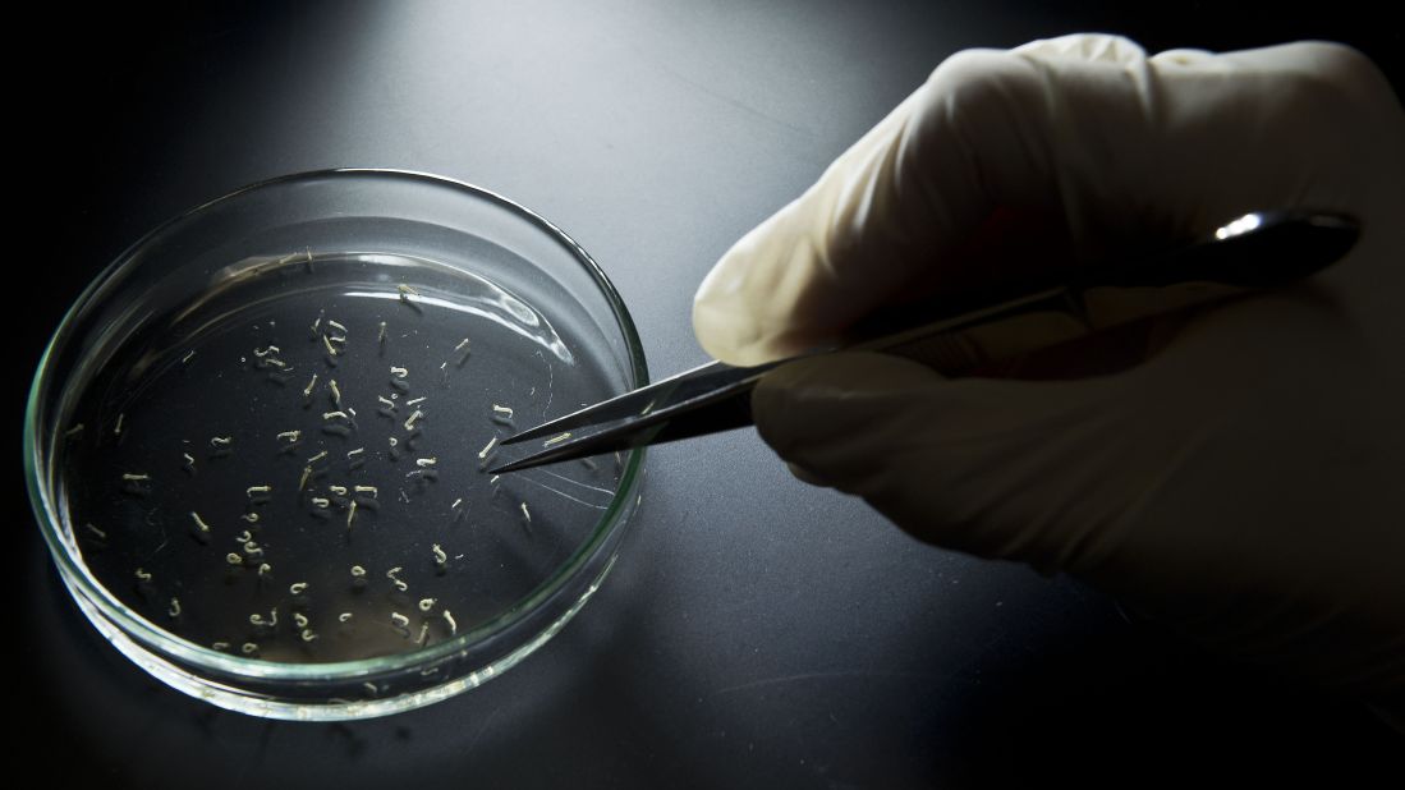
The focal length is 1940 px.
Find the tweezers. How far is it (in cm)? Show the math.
Pixel: (967, 330)
Edge pixels: (490, 471), (1353, 225)
Size in pixels = sqrt((1353 - 490)^2 + (471 - 225)^2) = 897 px
True size: about 12.3 cm
Depth = focal length * true size / size in pixels = 1940 * 12.3 / 897 = 26.6 cm
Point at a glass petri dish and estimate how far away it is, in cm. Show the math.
Pixel: (331, 442)
Edge pixels: (45, 536), (639, 347)
Size in pixels = sqrt((639 - 45)^2 + (536 - 347)^2) = 623 px
True size: about 10.1 cm
Depth = focal length * true size / size in pixels = 1940 * 10.1 / 623 = 31.5 cm
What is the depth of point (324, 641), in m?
0.293
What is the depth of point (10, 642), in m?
0.291
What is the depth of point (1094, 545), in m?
0.263
